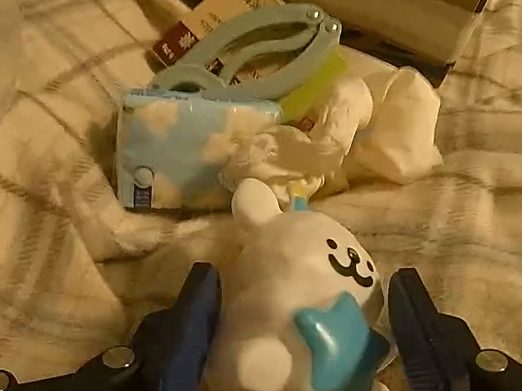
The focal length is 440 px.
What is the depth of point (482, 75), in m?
0.336
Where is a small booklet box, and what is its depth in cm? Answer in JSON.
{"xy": [215, 15], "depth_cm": 23.5}
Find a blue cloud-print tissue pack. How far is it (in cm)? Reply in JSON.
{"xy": [186, 149], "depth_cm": 18.3}
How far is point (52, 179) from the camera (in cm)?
15.6
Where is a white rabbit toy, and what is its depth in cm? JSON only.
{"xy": [306, 311], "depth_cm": 9.7}
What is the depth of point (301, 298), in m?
0.101
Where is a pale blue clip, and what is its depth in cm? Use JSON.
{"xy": [257, 50], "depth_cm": 22.0}
